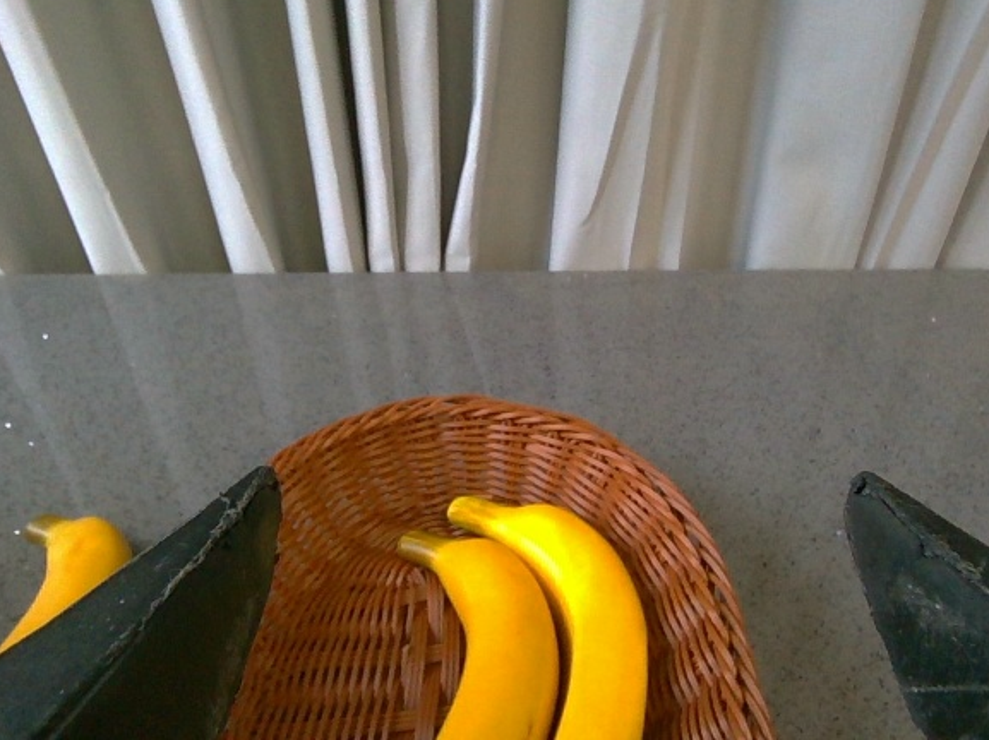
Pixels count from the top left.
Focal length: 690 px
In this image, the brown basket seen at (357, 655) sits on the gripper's left.
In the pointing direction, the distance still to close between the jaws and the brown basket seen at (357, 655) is eleven centimetres.
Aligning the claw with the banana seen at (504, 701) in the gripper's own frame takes one centimetre to the left and seventeen centimetres down.
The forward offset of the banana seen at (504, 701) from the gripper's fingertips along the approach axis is seven centimetres.
